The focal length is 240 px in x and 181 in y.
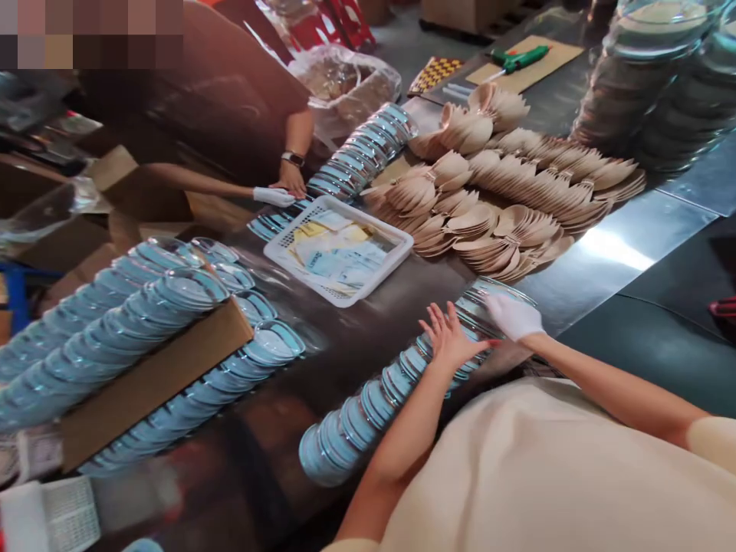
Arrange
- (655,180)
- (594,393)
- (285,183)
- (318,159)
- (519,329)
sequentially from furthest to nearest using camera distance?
1. (318,159)
2. (285,183)
3. (655,180)
4. (519,329)
5. (594,393)

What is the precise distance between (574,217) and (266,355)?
3.149ft

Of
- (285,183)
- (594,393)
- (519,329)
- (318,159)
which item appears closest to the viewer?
(594,393)

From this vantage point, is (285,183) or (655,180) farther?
(285,183)

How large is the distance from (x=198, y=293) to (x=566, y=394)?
0.979m

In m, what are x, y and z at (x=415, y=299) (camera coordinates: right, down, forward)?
(0.144, 0.093, 0.725)

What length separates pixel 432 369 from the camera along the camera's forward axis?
16.56 inches

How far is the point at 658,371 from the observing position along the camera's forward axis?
0.956m

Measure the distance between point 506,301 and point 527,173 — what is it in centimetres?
47.2

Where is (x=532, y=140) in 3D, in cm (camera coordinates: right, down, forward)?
(42.8, -47.9, 56.2)

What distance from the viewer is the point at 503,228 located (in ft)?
1.964

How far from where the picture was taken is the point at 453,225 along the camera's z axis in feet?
2.162

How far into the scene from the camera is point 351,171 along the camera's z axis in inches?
34.08

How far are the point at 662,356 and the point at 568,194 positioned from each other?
1.367m

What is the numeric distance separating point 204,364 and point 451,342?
26.99 inches

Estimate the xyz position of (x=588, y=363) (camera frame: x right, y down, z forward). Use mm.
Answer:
(311, 170, 279)

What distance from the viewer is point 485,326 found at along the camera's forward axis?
1.611ft

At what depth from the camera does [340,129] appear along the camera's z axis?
166.0 centimetres

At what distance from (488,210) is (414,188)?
212mm

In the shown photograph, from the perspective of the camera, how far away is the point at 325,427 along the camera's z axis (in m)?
0.589

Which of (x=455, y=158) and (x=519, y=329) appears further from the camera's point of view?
(x=455, y=158)

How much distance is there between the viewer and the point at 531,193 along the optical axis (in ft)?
1.766

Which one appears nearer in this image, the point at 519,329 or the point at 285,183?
the point at 519,329
